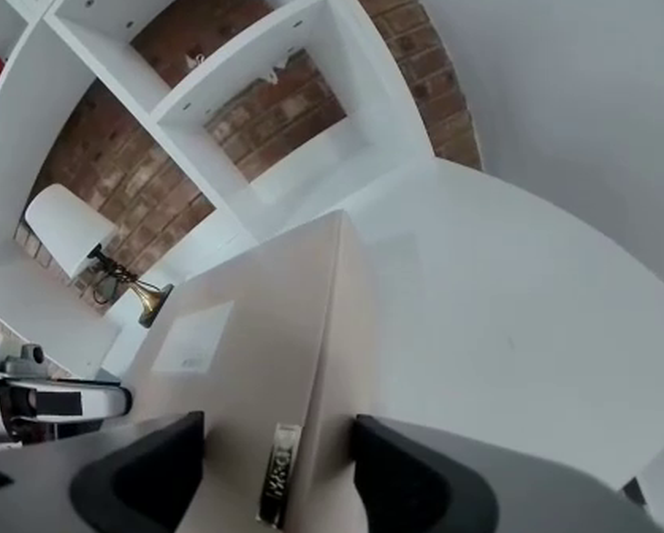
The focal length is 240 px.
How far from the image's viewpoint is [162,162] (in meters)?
0.492

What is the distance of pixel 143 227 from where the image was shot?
1.825 feet

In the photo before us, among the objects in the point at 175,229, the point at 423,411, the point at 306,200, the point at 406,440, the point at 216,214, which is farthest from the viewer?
the point at 175,229

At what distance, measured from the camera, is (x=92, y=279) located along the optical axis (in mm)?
581

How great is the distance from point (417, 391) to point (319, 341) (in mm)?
82

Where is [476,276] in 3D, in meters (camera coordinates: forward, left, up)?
(0.173, -0.107, -0.006)

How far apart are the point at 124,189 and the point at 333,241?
2.261ft

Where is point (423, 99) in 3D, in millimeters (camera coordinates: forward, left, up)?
(571, -251, 432)

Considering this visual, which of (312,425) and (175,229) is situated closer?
(312,425)

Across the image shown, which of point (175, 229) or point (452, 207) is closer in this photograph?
point (452, 207)

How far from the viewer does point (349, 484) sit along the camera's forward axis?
7.7cm

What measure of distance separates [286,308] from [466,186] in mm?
247

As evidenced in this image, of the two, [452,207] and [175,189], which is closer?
[452,207]

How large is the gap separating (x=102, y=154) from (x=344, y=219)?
70.7 centimetres

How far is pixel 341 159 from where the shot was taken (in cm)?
51.8

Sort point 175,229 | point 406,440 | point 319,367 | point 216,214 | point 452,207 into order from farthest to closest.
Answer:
point 175,229
point 216,214
point 452,207
point 319,367
point 406,440

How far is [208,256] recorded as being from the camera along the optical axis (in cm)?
56.9

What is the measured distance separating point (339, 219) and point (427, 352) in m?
0.101

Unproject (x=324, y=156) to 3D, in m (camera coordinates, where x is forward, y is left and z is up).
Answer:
(0.516, 0.011, 0.242)

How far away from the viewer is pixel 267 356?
97 millimetres

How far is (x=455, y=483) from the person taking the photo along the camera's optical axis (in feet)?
0.132

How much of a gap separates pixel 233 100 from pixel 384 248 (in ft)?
1.656

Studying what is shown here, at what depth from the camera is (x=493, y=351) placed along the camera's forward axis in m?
0.130
